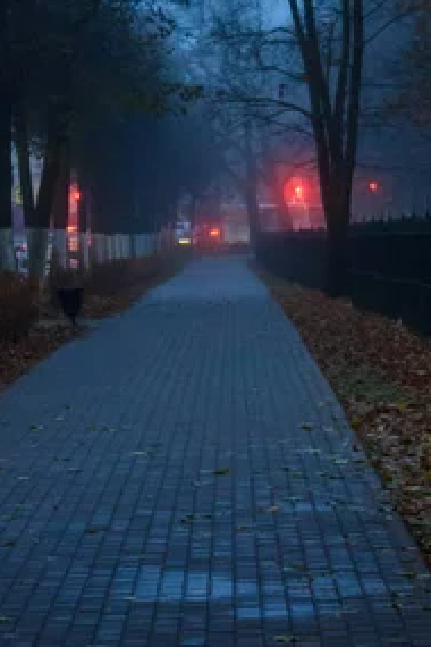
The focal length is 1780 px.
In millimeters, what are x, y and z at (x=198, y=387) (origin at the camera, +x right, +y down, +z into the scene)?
(-181, 674, 19039)

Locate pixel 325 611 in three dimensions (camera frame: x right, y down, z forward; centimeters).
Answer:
(48, 125, 783)

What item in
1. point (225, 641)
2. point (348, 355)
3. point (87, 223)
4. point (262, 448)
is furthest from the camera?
point (87, 223)

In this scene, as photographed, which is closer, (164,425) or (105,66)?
(164,425)

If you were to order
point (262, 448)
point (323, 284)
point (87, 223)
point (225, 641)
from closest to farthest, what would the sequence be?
point (225, 641) → point (262, 448) → point (323, 284) → point (87, 223)

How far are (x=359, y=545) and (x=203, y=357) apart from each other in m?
14.2

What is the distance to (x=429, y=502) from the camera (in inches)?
431

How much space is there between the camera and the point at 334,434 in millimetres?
14418

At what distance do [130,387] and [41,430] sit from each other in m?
4.12

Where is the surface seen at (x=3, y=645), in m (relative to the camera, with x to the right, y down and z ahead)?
(-0.86, 1.30, 7.28)

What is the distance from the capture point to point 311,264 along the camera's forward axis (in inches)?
1922

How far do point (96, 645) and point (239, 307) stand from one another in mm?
31357

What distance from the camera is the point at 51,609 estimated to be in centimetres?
799

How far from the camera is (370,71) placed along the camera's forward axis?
77.6m

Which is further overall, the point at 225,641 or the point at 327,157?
the point at 327,157

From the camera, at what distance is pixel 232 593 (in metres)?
8.29

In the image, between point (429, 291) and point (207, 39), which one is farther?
point (207, 39)

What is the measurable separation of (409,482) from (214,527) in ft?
7.16

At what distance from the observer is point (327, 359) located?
2283 cm

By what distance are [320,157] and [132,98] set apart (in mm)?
9486

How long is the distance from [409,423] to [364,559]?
20.4ft

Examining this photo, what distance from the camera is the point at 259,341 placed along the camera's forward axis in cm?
2649

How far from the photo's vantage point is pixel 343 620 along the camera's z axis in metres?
7.63
